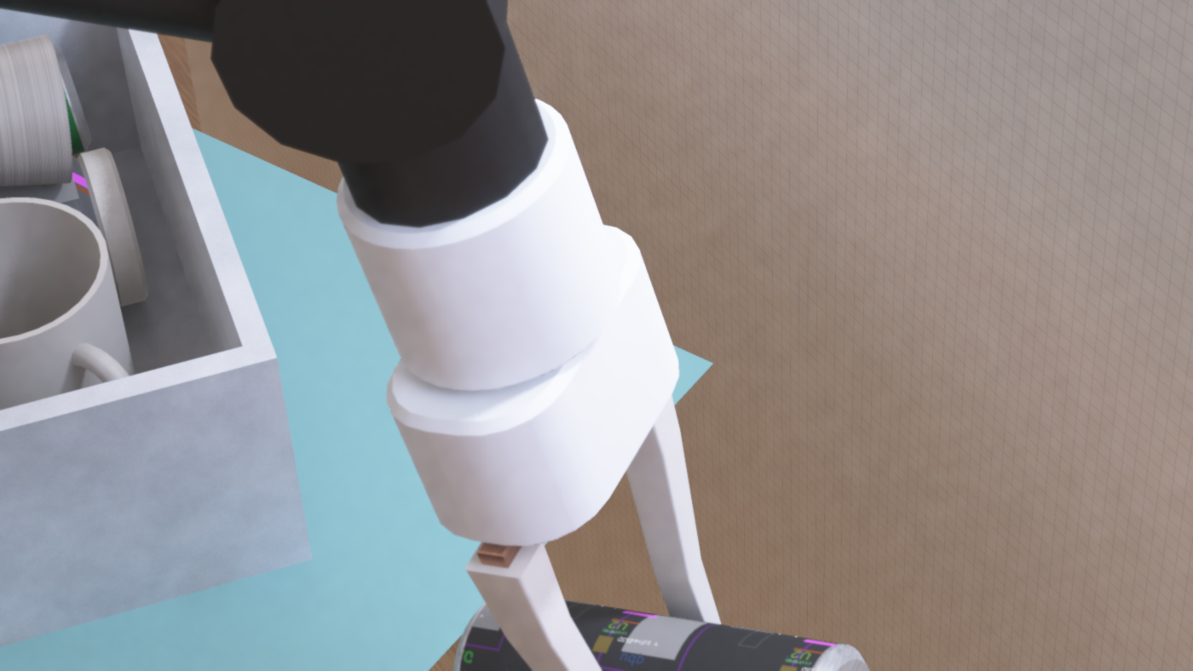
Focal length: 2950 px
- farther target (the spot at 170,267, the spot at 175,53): The spot at 175,53.
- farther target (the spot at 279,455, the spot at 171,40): The spot at 171,40.
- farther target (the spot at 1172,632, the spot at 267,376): The spot at 1172,632.
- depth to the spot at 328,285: 137cm.
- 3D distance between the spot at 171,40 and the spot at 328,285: 163cm.
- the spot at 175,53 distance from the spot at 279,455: 178cm.
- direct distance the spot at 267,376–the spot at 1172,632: 45cm.
